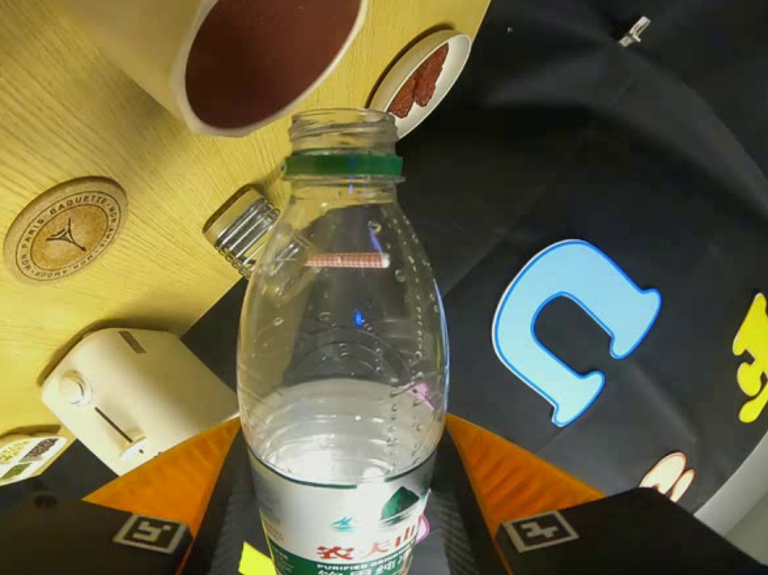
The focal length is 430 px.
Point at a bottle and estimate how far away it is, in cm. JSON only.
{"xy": [344, 369], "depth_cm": 9.9}
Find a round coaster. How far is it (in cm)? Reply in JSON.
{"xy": [66, 229], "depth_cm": 23.4}
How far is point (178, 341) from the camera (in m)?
0.440
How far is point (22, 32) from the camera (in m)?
0.127
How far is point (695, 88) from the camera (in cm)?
65.9
